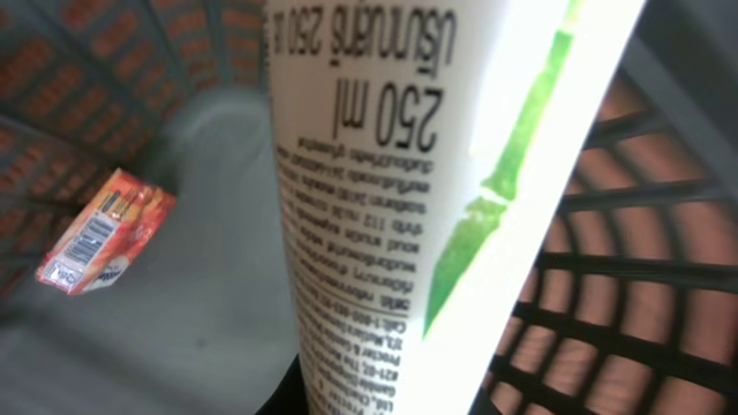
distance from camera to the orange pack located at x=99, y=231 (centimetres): 21.6
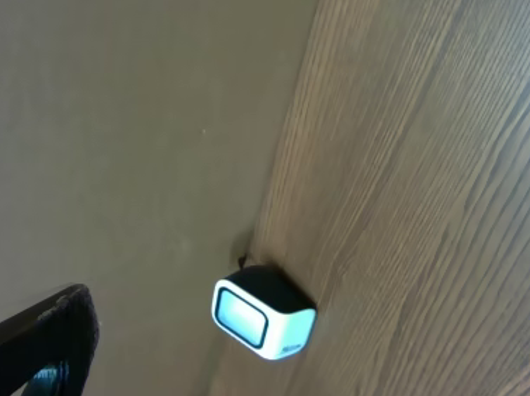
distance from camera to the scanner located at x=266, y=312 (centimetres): 58.3
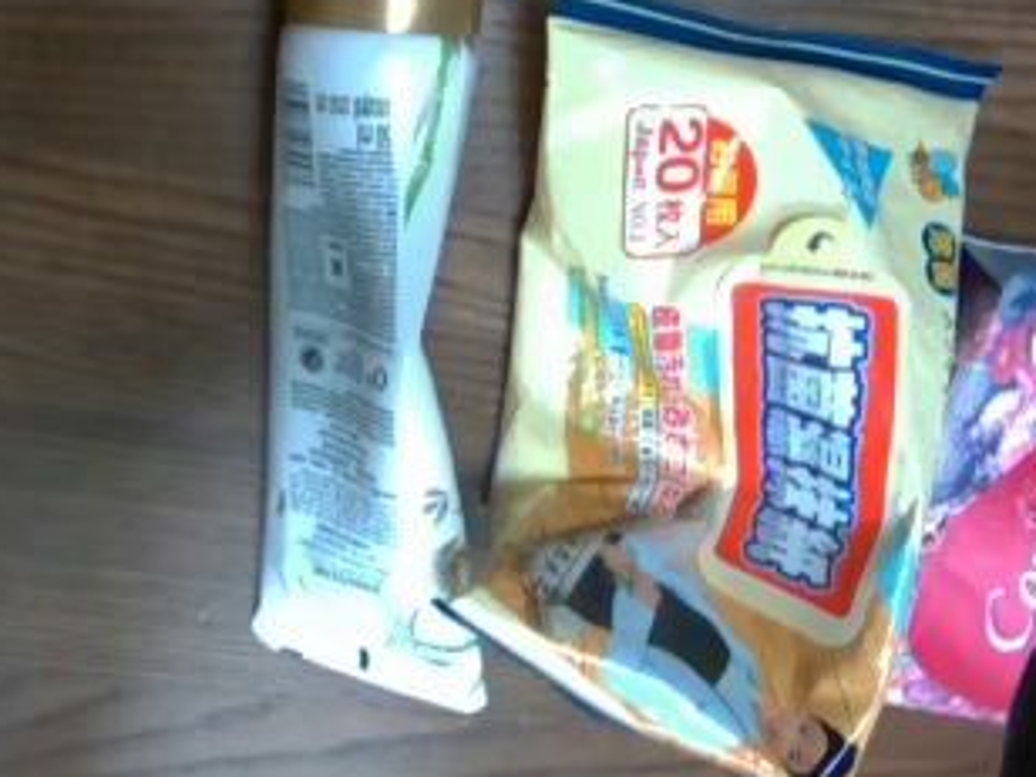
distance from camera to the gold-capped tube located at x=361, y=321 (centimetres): 26.7
